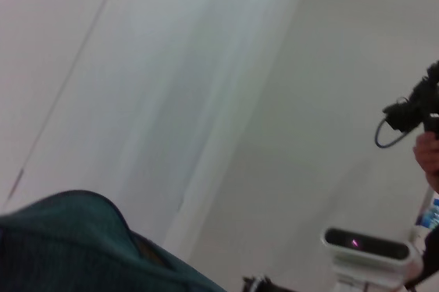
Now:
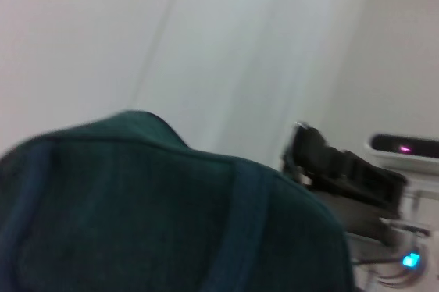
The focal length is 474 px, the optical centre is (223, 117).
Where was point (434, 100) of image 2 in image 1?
[355, 114]
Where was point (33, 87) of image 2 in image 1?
out of view
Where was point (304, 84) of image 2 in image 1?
[234, 97]
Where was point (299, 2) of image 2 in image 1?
[232, 19]
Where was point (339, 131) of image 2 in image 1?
[267, 141]
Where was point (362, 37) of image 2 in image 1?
[291, 51]
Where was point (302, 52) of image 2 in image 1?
[234, 66]
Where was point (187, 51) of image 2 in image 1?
[117, 69]
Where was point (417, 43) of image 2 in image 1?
[341, 60]
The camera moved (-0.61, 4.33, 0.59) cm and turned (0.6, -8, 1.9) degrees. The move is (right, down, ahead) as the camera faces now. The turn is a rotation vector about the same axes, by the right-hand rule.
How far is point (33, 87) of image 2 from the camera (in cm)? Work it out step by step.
In image 1: out of view, so can't triangulate
Depth ≈ 53.7 cm
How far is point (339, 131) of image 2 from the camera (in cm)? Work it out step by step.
In image 1: (267, 141)
Lens distortion: small
With the camera's turn undone = (267, 141) rotated by (-0.6, 8, -1.9) degrees = (336, 144)
Shift in y = 144 − 131 = 13 px
Pixels from centre = 144 − 117 = 27 px
Depth = (focal length × move down − pixels from centre × move ahead) / shift = (474 × 4.33 − 27 × 0.59) / 13 = (2052.42 − 15.93) / 13 = 2036.49 / 13 = 156.7 cm
